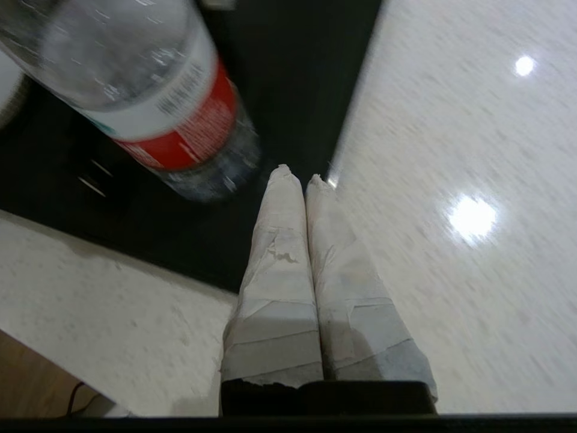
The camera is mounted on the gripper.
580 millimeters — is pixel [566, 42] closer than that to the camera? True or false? true
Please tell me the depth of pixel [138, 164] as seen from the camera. 26.9 centimeters
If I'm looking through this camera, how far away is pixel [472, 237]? 22.3 centimeters
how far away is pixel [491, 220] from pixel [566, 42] 12.2 centimeters
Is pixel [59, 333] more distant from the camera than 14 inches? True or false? false
